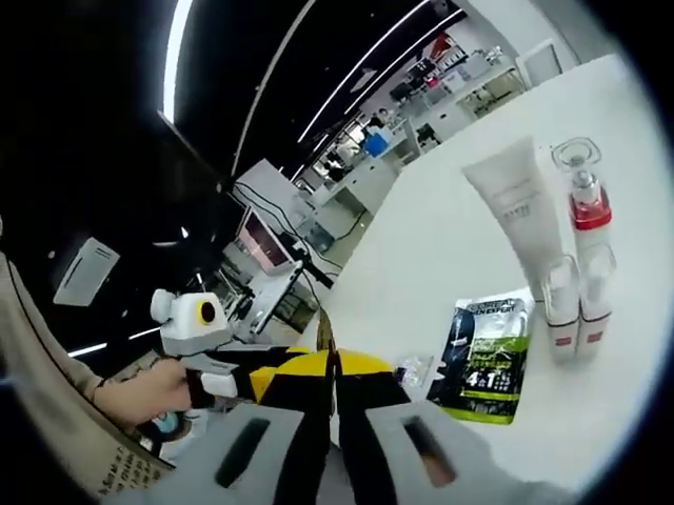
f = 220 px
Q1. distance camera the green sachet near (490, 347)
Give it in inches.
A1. 7.4 in

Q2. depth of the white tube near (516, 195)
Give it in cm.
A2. 10.9 cm

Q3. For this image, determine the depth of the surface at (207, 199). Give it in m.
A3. 0.562 m

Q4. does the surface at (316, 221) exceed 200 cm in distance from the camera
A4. Yes

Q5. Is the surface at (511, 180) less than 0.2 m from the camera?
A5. Yes

